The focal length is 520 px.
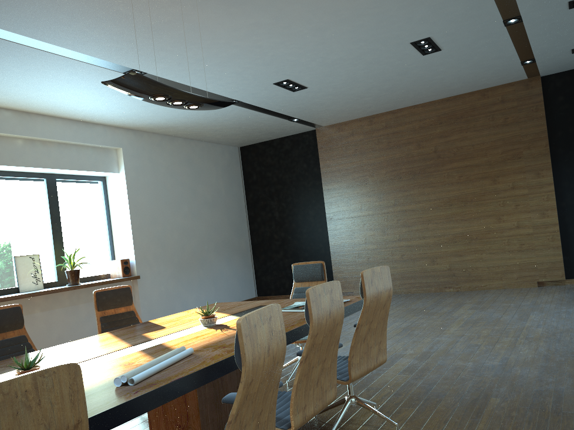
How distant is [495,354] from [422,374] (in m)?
0.94

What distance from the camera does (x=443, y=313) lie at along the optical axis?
7769mm

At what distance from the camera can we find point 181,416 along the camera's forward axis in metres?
3.51

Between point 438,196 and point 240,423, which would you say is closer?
point 240,423

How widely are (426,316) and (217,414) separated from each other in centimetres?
483

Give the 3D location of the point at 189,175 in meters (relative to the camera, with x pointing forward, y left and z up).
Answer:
(10.84, 2.02, 0.83)

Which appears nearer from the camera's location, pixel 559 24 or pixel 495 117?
pixel 559 24

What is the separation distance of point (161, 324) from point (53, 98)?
443 cm

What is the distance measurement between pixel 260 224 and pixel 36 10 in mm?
7969

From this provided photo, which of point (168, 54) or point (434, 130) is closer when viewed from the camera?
point (168, 54)

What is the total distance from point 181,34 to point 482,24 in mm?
3651

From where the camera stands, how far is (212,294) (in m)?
11.0

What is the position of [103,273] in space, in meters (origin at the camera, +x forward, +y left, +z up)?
(9.21, 3.27, -1.05)

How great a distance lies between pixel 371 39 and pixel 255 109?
3.20 m

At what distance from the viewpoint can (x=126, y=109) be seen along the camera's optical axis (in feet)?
27.1

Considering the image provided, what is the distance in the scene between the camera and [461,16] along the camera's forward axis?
242 inches

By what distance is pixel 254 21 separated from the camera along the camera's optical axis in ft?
18.3

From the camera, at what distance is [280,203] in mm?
12012

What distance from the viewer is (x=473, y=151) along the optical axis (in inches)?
387

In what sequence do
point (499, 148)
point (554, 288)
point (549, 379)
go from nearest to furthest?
1. point (549, 379)
2. point (554, 288)
3. point (499, 148)

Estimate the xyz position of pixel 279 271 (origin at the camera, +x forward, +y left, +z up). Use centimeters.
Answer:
(1207, 18, -133)

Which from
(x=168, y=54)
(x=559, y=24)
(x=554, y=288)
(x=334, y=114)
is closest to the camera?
(x=168, y=54)

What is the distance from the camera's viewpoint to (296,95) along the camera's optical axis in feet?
28.4
